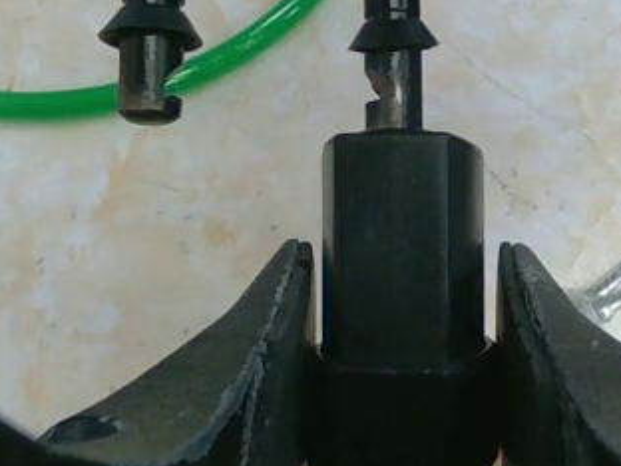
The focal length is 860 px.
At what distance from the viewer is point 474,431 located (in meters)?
0.12

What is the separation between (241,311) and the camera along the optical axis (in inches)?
4.49

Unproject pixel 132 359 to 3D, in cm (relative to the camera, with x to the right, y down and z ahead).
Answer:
(-6.6, 4.7, 34.1)

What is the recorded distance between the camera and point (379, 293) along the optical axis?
11.9cm

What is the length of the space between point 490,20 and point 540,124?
58mm

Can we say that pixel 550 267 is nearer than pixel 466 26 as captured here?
Yes

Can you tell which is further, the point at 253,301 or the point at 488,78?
the point at 488,78

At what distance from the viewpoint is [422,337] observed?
0.12 m

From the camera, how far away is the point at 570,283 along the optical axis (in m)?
0.33

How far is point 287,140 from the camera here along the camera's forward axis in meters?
0.37

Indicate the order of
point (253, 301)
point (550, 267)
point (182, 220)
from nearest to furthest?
point (253, 301)
point (550, 267)
point (182, 220)

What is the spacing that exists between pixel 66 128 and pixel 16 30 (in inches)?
2.44

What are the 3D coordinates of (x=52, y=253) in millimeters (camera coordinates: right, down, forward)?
(-102, 7, 362)

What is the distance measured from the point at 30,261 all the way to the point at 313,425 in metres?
0.27

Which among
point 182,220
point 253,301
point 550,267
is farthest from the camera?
point 182,220

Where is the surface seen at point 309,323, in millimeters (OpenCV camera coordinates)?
(0, 13, 127)

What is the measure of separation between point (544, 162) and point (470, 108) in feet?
0.13

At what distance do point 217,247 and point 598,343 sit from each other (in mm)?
265

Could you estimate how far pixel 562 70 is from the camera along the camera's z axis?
1.196ft

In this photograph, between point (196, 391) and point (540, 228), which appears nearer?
point (196, 391)

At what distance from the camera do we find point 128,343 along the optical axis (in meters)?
0.34

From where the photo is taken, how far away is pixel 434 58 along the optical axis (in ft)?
1.23

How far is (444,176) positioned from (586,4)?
29.5cm
